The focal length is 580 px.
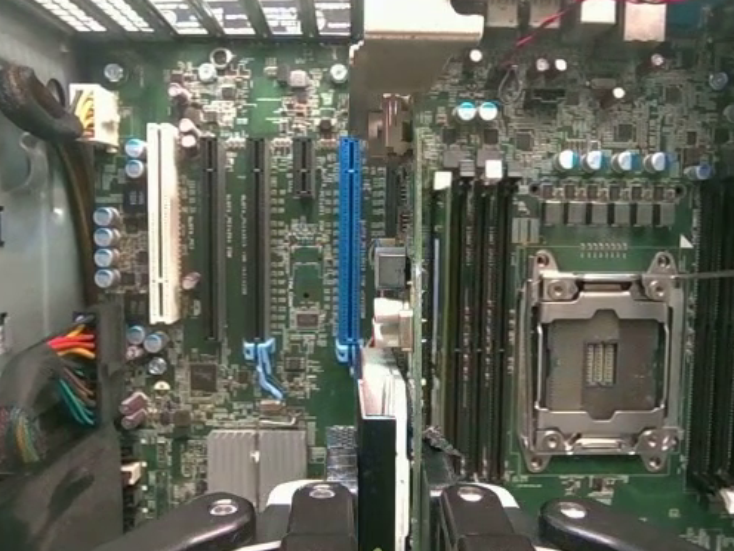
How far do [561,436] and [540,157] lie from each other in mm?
128

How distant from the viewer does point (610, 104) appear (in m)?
0.26

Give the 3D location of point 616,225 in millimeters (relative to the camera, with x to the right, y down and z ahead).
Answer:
(113, -22, 263)

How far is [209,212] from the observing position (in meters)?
0.25

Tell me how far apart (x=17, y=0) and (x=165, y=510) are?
221 millimetres

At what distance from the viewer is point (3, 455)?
0.20 metres

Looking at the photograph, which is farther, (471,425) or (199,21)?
(471,425)

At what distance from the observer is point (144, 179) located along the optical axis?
0.26 meters

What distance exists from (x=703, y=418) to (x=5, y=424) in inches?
11.38

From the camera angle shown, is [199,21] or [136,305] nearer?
[199,21]

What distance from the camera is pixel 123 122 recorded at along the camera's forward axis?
0.26 m

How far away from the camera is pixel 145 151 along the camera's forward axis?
0.828 feet

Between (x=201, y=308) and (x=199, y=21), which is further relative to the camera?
(x=201, y=308)

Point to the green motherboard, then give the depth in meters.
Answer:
[286, 273], 0.264 meters

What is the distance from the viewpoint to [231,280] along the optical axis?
0.863ft

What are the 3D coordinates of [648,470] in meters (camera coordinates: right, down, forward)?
(0.133, 0.092, 0.276)

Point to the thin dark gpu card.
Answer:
[382, 416]

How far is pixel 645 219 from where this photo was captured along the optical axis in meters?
0.26

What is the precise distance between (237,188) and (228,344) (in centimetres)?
7.1
